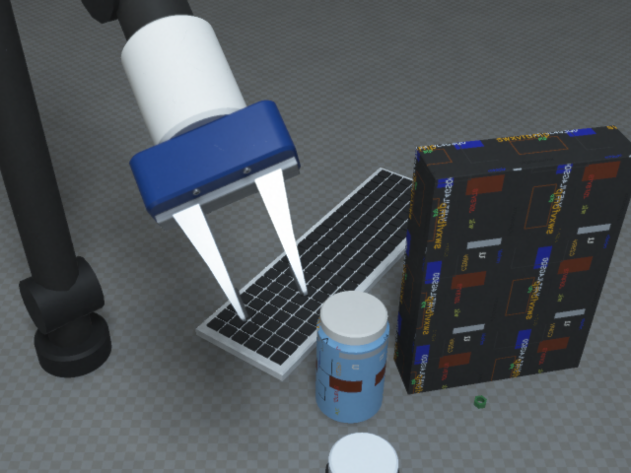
Question: Which is further off, the keyboard located at (328, 269) or the spot at pixel (391, 470)?
Answer: the keyboard located at (328, 269)

Question: Which is further off, the spot at pixel (55, 312) or the spot at pixel (109, 293)?
Answer: the spot at pixel (109, 293)

Question: Which is further off, the spot at pixel (630, 365) or the box located at (509, 253)?
Answer: the spot at pixel (630, 365)

